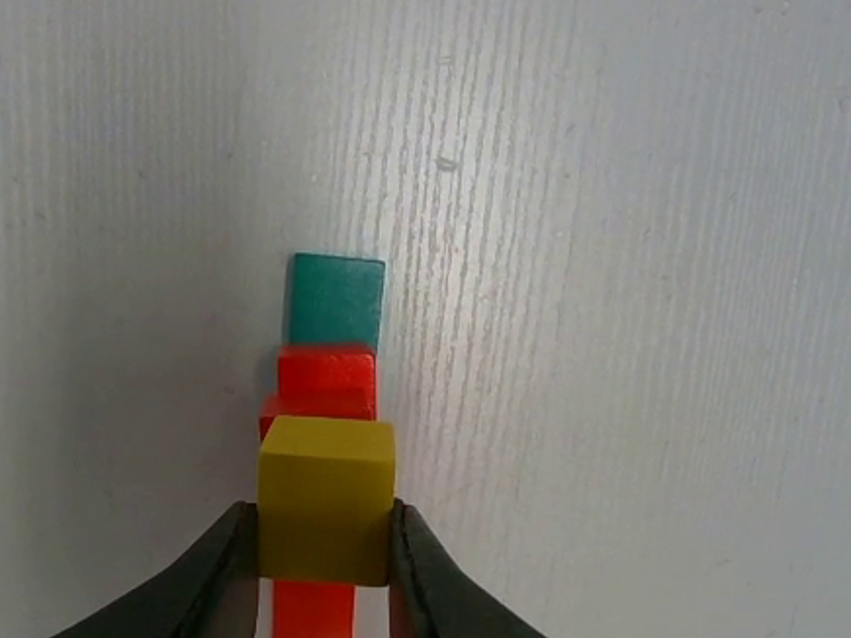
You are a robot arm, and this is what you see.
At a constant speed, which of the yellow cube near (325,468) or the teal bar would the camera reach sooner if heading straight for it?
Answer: the yellow cube
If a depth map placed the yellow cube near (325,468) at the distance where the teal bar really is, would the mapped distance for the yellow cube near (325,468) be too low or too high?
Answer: too high
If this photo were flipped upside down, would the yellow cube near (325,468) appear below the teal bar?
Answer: no
